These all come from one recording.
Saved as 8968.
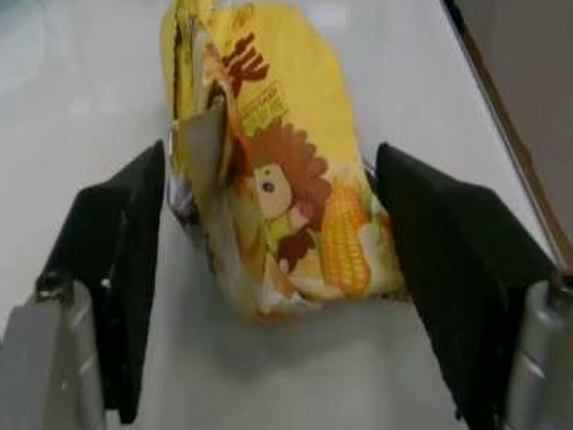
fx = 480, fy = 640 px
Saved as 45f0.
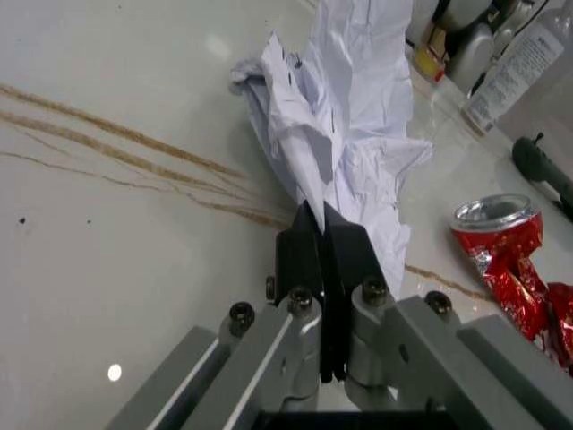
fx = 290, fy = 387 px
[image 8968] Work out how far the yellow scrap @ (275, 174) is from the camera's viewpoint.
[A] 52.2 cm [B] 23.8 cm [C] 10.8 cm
C
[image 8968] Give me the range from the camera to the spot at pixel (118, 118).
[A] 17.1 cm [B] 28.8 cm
A
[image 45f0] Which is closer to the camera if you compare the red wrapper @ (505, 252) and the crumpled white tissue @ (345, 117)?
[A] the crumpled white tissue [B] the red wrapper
A
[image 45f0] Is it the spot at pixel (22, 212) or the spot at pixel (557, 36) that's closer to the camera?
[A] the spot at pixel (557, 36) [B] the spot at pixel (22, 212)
B
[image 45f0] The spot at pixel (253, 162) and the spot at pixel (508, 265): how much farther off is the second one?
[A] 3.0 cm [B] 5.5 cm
B
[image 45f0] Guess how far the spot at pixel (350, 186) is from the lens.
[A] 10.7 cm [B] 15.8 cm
B
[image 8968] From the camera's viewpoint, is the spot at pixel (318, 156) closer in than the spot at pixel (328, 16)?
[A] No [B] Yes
B
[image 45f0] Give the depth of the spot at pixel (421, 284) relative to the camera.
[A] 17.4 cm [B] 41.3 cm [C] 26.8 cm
A
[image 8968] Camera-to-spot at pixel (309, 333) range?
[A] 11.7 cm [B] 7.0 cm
A
